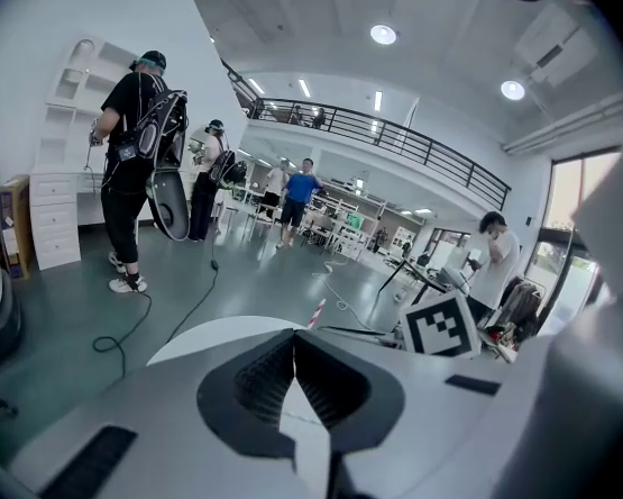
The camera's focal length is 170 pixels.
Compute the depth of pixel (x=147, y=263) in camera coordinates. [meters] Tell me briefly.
Pixel (x=147, y=263) sits about 1.22 metres away.
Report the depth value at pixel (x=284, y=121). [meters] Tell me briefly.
Looks like 4.57 metres.
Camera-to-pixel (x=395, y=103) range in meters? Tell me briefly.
4.62 metres, roughly.
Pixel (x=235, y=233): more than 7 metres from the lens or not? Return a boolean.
False
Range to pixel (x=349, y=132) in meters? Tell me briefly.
That's 4.19 metres.
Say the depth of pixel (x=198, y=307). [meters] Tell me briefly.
That's 1.13 metres.
